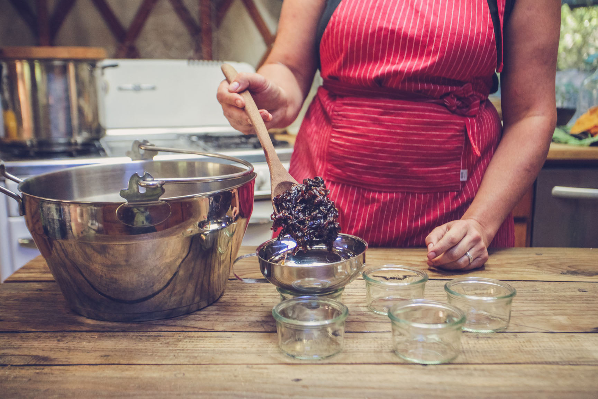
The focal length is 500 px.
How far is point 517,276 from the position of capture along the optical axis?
69cm

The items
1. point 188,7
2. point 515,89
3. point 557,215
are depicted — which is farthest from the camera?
point 188,7

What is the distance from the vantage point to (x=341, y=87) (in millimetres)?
908

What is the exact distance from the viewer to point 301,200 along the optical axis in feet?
1.97

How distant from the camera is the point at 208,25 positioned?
2.08m

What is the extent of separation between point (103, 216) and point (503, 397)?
0.41 m

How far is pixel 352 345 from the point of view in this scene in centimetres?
50

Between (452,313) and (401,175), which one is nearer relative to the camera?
(452,313)

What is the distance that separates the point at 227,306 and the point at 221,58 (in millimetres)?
1797

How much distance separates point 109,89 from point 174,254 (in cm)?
150

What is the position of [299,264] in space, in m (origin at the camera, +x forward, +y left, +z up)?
(0.59, 0.00, -0.08)

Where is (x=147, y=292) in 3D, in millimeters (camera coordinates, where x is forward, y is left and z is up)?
(558, 170, -105)

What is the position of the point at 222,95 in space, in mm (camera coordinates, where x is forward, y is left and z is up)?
(753, 116, 157)

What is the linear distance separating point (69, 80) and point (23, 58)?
136mm

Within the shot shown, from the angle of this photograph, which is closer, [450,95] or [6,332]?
[6,332]

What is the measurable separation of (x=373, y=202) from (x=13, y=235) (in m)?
1.10

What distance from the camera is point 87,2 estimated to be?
6.82 feet

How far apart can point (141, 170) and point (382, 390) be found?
48cm

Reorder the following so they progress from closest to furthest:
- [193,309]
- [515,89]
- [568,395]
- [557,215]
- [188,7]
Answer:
1. [568,395]
2. [193,309]
3. [515,89]
4. [557,215]
5. [188,7]

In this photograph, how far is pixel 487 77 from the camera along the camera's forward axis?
879 millimetres

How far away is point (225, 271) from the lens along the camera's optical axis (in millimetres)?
626

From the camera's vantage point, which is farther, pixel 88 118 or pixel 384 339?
pixel 88 118

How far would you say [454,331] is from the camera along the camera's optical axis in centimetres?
47
